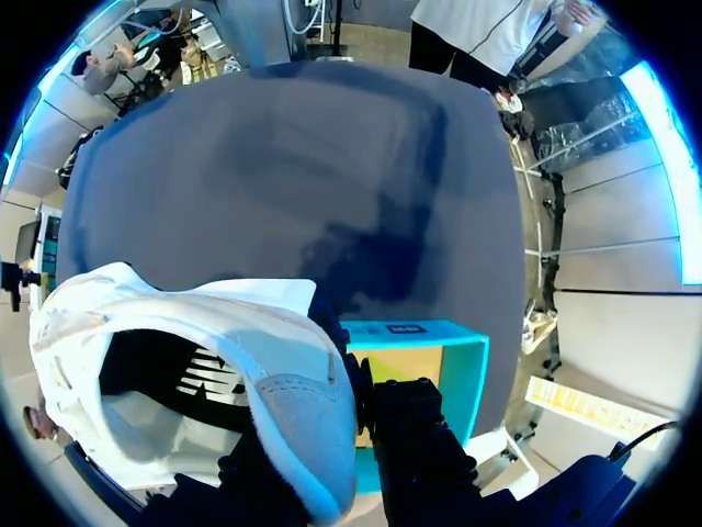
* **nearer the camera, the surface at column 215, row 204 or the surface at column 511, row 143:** the surface at column 215, row 204
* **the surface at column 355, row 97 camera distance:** 0.43 meters
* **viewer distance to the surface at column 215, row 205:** 0.40 meters
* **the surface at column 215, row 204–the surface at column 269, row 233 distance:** 0.14 meters
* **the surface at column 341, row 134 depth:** 0.42 meters
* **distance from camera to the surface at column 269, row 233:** 0.41 meters
